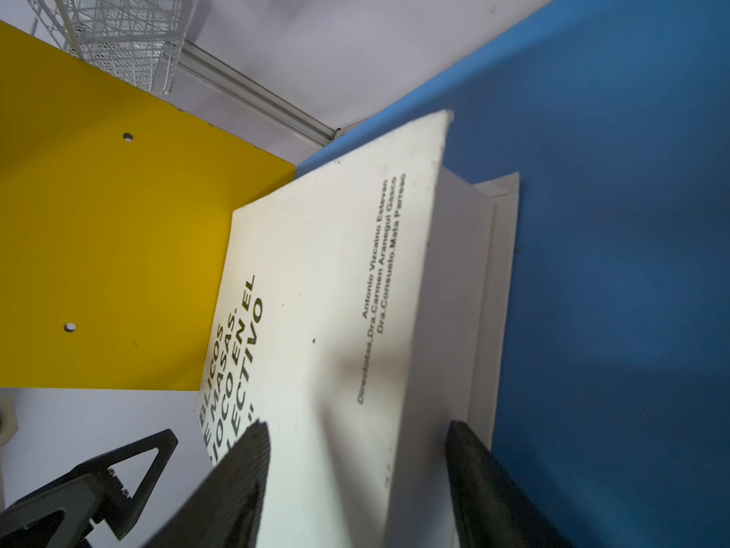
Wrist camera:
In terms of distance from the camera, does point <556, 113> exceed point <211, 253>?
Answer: No
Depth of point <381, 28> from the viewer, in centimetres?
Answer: Roughly 33.6 cm
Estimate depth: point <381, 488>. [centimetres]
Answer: Roughly 8.0 cm
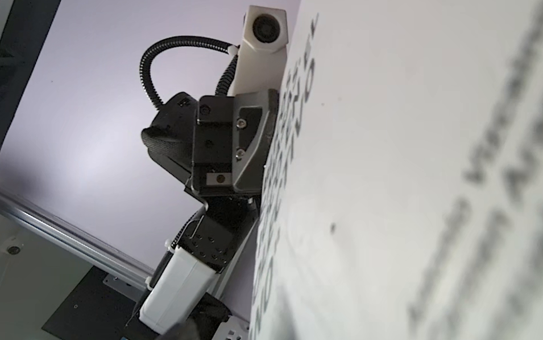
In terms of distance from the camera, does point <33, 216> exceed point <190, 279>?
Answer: Yes
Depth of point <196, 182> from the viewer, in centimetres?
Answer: Roughly 29.8 cm
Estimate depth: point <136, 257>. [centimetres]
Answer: Roughly 95.1 cm
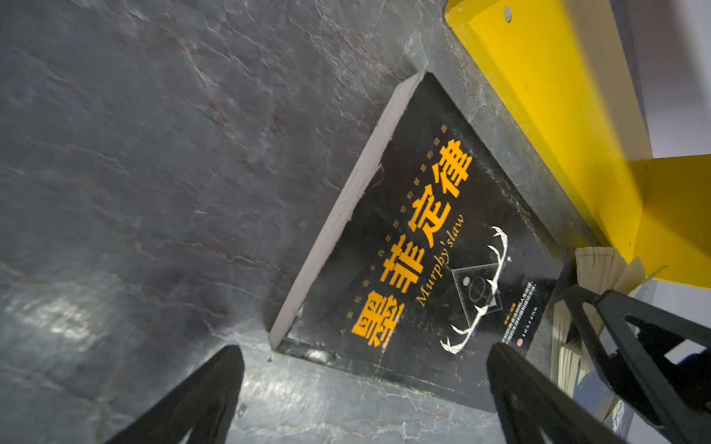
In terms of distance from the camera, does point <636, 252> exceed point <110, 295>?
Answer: Yes
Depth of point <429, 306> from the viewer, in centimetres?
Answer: Roughly 15.1 cm
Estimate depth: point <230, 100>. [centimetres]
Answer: Roughly 10.4 cm
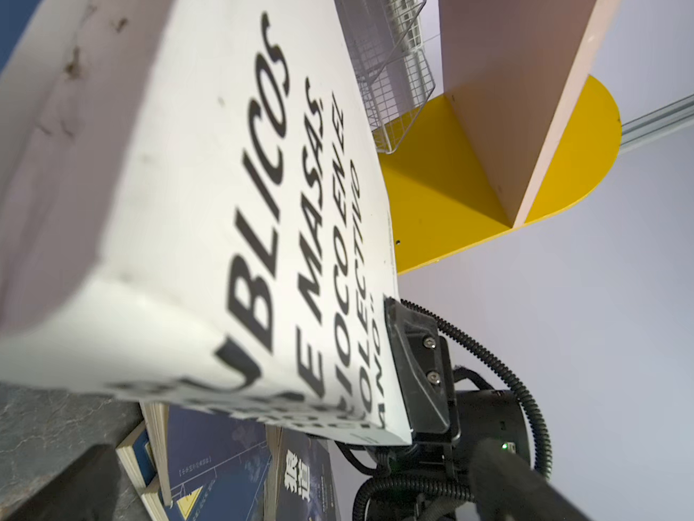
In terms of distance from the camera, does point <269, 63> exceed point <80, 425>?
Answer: No
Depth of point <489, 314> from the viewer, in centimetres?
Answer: Roughly 80.7 cm
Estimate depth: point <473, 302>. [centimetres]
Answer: Roughly 82.3 cm
